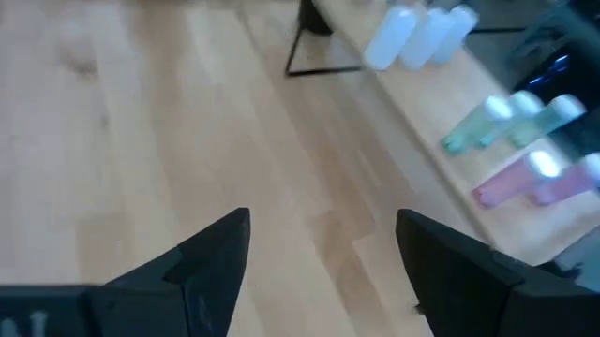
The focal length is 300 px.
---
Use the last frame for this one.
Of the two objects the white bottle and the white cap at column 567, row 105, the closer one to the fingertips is the white bottle.
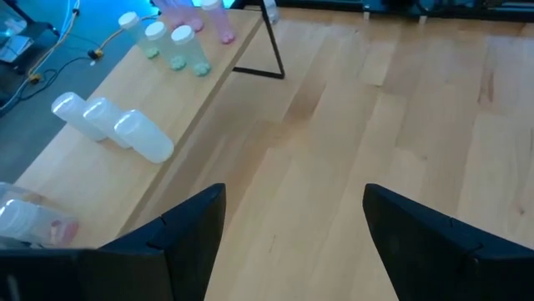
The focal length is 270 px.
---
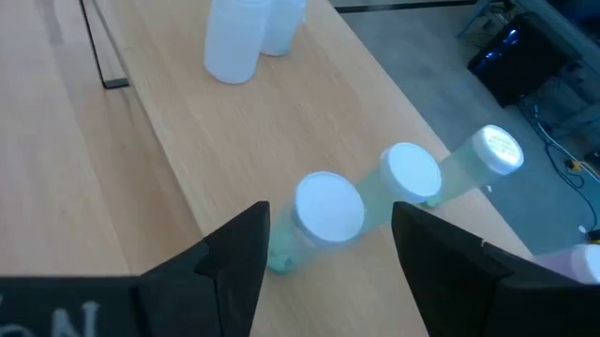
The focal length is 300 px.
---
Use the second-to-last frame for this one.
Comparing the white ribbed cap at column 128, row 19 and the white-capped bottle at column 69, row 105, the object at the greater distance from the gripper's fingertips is the white ribbed cap.
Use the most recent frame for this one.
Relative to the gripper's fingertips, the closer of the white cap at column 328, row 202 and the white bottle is the white cap.
